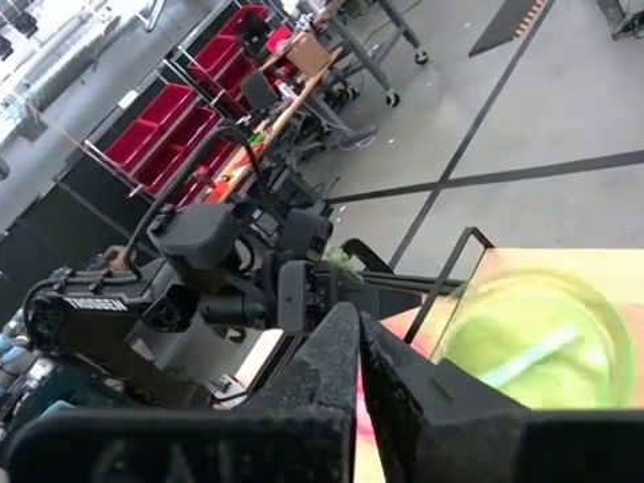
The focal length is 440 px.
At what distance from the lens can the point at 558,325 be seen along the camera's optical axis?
1.089 feet

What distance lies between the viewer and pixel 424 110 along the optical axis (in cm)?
321.9

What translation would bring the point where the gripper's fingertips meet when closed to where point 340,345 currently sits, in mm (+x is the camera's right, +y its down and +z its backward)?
(-4, 0, 29)

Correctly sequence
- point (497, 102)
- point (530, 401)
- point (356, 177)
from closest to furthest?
point (530, 401), point (497, 102), point (356, 177)

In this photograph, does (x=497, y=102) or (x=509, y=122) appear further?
(x=497, y=102)

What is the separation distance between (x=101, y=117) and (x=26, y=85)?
63.4cm

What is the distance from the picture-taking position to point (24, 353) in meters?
2.312

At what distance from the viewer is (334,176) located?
3647 millimetres

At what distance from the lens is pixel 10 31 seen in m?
3.549

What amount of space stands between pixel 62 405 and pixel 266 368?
200.3 cm

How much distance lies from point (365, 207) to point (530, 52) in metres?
1.356

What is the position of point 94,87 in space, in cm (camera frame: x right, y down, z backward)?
(-215.7, -145.6, -404.3)

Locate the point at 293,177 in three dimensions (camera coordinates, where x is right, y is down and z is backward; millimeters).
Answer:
(-225, -490, -3356)

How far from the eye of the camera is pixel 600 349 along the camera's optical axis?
11.78 inches

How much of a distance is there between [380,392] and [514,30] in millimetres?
3552

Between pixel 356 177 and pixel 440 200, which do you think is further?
pixel 356 177

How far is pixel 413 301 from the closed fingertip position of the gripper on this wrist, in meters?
0.271

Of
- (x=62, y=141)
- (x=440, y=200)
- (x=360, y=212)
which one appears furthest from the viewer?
(x=62, y=141)

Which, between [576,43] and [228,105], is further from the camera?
[228,105]

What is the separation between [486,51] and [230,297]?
331.7cm

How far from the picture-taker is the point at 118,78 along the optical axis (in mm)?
4127

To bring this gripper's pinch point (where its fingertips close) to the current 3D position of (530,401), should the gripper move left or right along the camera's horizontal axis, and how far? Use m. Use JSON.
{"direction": "right", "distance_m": 0.140}

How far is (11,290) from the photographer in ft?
12.032

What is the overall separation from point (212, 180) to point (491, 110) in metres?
2.017

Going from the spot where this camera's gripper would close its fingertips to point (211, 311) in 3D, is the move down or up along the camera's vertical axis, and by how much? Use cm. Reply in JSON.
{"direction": "down", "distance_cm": 4.6}

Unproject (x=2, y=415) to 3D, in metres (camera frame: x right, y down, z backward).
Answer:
(-1.794, 0.973, -2.353)

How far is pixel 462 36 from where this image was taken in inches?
142.63
